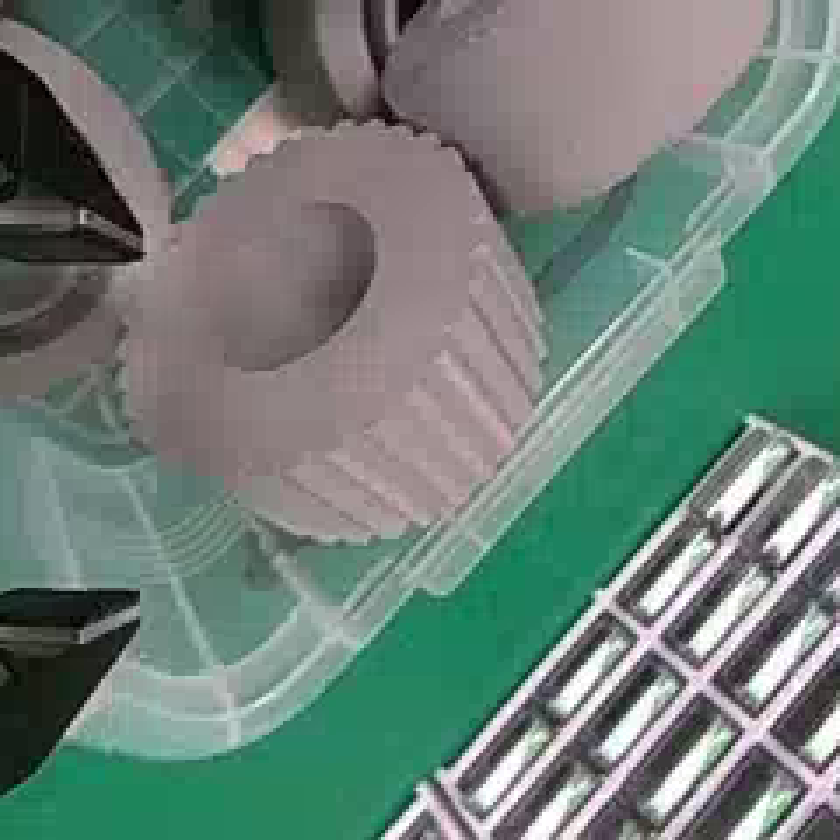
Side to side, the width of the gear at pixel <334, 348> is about 10.8 centimetres.
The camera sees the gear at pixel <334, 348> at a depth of 17.5 centimetres.
